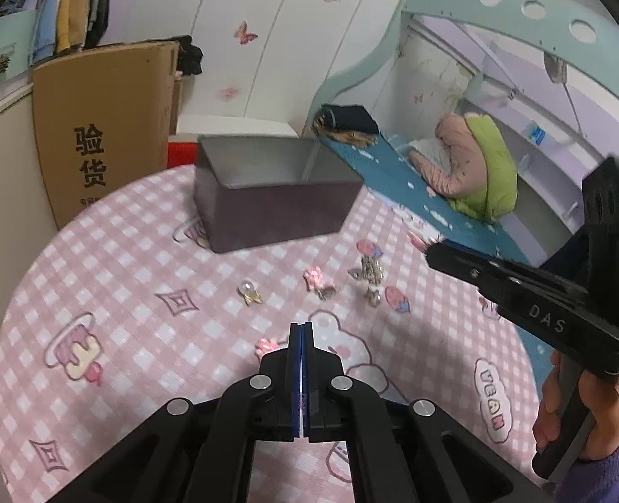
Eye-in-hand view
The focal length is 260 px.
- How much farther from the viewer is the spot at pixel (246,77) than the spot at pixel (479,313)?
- approx. 91.5 centimeters
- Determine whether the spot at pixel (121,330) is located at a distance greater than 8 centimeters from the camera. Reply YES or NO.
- YES
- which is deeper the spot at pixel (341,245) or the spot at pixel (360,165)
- the spot at pixel (360,165)
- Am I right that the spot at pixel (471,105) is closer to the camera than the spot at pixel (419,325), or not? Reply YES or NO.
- NO
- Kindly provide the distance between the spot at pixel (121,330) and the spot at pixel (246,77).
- approx. 146.9 centimeters
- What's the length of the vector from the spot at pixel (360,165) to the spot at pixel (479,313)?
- approx. 106.4 centimeters
